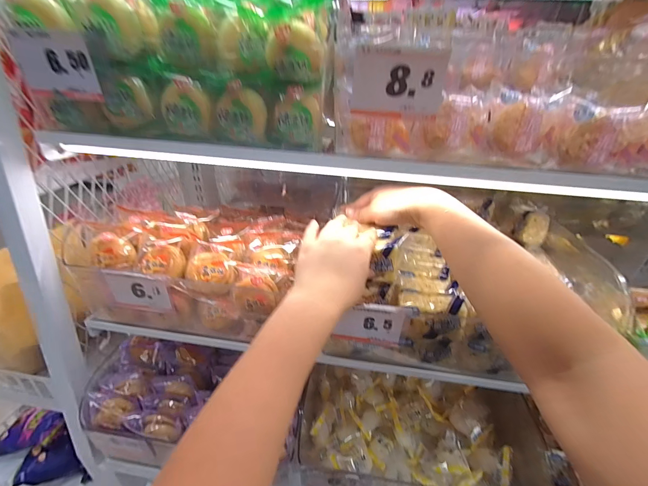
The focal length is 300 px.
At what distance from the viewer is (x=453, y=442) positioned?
0.507 m

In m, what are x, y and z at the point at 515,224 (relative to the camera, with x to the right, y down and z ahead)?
(0.311, -0.029, 0.487)

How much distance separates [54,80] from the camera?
0.303 meters

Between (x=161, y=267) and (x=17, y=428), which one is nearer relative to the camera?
(x=161, y=267)

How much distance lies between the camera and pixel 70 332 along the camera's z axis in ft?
1.396

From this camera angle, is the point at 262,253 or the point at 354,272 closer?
the point at 354,272

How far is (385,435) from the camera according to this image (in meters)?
0.531

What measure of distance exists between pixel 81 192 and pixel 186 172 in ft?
0.775

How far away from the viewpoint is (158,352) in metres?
0.491

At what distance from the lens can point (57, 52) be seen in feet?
0.949

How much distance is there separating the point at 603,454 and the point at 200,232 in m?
0.465

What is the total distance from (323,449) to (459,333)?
0.314 metres

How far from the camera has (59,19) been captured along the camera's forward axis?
0.288 meters

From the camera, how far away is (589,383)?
19.9cm

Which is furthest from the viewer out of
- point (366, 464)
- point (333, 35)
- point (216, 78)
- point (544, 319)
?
point (366, 464)

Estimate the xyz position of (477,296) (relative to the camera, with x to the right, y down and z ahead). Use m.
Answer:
(0.140, 0.049, 0.275)

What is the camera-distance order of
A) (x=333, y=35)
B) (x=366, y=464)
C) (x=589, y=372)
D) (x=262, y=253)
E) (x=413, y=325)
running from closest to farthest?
(x=589, y=372) → (x=333, y=35) → (x=413, y=325) → (x=262, y=253) → (x=366, y=464)

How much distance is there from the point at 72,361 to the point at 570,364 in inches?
23.12

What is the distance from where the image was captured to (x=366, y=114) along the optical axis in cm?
28.8

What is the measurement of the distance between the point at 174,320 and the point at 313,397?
0.995 ft

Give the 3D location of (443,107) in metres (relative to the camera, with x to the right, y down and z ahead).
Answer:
(0.112, -0.127, 0.281)

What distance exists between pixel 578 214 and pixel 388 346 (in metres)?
0.725

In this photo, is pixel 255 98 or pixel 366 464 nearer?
pixel 255 98
